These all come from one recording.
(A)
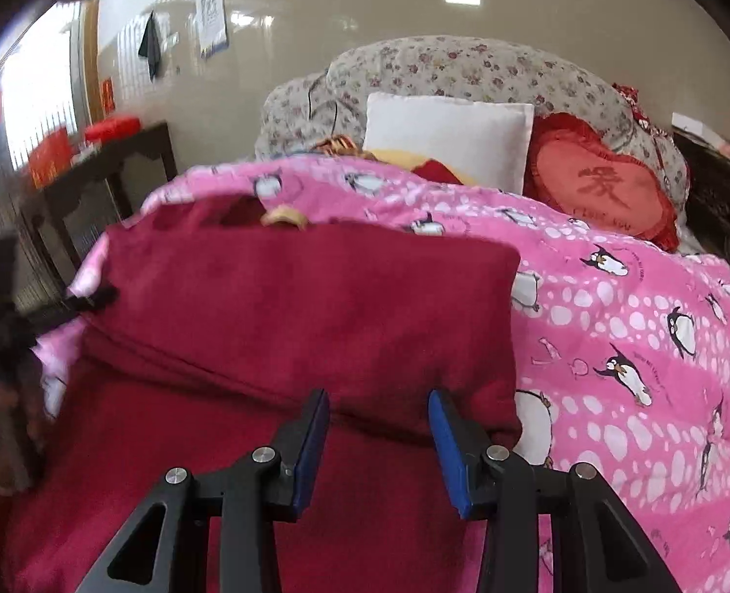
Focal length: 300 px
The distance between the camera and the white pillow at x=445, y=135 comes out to 57.1 centimetres.
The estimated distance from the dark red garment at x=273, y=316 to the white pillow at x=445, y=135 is 58.9 centimetres.
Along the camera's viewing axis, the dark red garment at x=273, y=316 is 15.9 centimetres out.
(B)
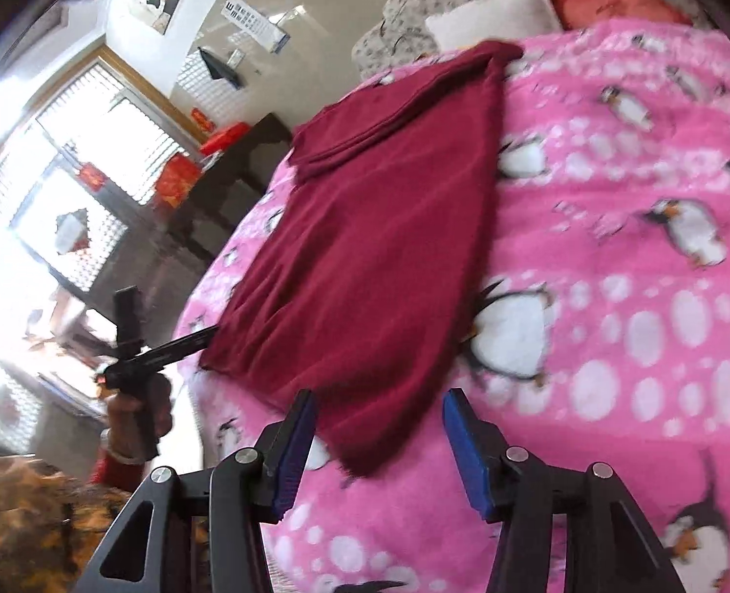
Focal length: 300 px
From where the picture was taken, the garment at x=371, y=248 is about 20.2 centimetres away.
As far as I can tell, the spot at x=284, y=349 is 22.2 centimetres from the camera.
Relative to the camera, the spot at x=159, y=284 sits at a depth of 211.7 centimetres.
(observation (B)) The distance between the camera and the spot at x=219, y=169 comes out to 151.6 centimetres.
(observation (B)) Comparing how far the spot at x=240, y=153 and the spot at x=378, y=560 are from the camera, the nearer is the spot at x=378, y=560.
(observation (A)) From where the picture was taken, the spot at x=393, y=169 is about 41.0 centimetres away.
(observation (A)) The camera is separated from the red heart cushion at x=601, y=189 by 46.8 centimetres.
